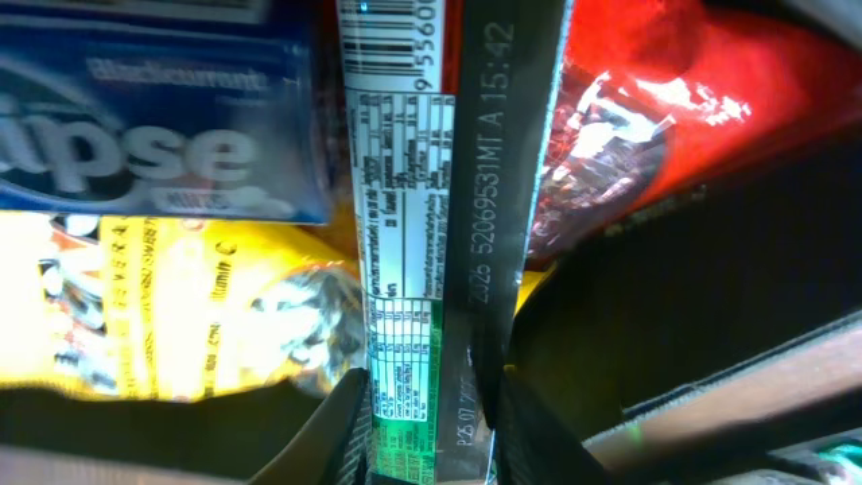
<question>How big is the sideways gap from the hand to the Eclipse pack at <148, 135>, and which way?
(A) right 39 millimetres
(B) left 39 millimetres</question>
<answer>B</answer>
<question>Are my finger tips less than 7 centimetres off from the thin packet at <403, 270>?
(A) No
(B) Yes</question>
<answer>B</answer>
